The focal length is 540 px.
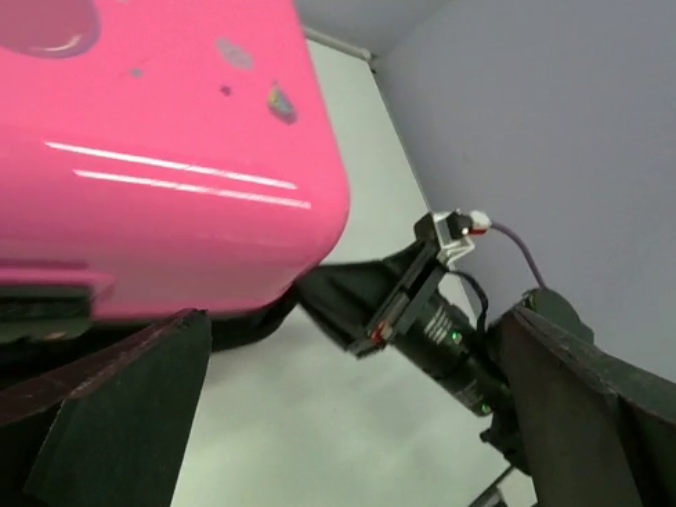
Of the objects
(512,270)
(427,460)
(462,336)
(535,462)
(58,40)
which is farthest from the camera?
(512,270)

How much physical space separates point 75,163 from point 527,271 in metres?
0.76

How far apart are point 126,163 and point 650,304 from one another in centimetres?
74.7

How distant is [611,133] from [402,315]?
21.21 inches

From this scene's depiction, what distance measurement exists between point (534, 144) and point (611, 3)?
0.729ft

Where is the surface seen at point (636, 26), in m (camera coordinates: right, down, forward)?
(0.418, -0.318, 0.723)

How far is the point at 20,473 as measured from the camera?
0.07 m

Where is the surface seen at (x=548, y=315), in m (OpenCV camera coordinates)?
(0.151, 0.045, 0.380)

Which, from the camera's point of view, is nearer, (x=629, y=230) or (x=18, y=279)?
(x=18, y=279)

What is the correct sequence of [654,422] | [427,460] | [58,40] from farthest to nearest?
[427,460] → [58,40] → [654,422]

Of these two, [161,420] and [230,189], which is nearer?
[161,420]

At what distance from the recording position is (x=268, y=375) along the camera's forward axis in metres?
0.52

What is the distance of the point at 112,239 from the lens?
22.5cm

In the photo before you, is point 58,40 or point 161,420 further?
point 58,40

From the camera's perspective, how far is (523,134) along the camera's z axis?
2.747ft

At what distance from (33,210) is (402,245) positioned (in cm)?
62.6

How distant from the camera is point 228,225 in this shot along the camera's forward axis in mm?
250

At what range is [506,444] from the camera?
42.3 centimetres

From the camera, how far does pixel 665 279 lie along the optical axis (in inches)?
28.40

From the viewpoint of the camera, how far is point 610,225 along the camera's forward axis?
0.76m

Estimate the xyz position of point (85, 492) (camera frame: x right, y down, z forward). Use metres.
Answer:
(-0.041, 0.039, 0.090)

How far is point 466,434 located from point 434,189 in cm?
42.3

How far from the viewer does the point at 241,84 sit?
0.28 m
